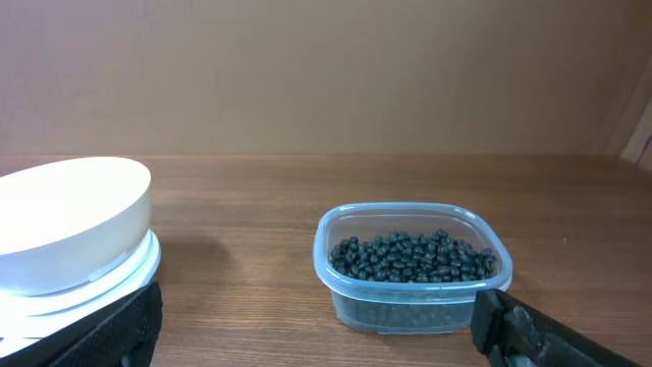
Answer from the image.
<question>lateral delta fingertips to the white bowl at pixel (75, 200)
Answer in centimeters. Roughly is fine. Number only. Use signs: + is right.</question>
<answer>-28</answer>
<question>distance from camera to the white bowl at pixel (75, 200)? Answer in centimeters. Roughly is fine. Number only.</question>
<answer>37</answer>
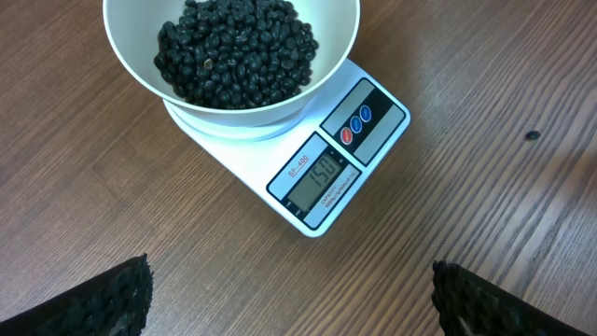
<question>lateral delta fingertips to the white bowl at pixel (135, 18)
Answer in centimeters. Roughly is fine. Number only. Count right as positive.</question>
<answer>-12</answer>
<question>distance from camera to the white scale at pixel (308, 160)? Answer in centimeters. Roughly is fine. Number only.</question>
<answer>26</answer>
